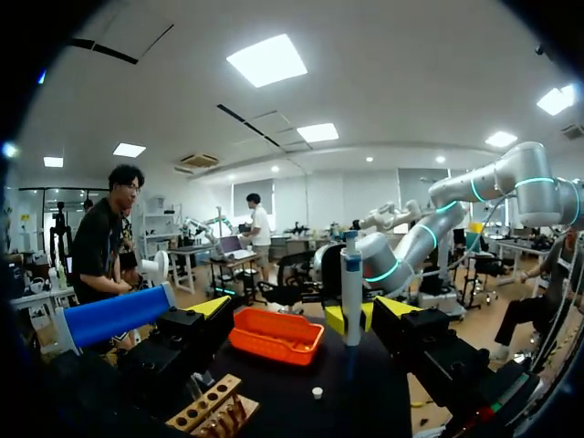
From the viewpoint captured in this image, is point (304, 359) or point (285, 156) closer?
point (304, 359)

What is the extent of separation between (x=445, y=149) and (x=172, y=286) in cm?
611.2

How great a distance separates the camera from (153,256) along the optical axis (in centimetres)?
351.8

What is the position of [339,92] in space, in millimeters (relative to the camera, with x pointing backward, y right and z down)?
(-1851, 456, -1608)

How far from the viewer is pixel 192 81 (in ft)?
4.302

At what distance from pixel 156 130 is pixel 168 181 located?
249.7cm

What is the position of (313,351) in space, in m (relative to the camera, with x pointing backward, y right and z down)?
(-0.439, 0.032, 0.326)

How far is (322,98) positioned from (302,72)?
0.616m

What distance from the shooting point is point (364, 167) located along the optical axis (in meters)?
4.798

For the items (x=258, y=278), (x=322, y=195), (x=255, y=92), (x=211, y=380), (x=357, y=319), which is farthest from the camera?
(x=322, y=195)

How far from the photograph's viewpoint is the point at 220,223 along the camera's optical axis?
10.131 feet

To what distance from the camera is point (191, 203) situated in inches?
192.09

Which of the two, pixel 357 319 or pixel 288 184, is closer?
pixel 357 319

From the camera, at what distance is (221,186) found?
613.7cm

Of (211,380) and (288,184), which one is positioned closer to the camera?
(211,380)

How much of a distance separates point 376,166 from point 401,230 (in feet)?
5.819

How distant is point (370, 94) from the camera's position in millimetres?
1835

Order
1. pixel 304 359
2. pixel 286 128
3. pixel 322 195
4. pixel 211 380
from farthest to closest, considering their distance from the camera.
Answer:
pixel 322 195, pixel 286 128, pixel 304 359, pixel 211 380

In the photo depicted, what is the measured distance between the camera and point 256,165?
4.327 meters

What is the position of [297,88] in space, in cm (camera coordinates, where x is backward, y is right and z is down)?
(-178.3, -3.8, -158.1)

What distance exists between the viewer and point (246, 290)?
274.7 cm

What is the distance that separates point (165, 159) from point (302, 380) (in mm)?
4401

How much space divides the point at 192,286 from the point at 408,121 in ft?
14.570
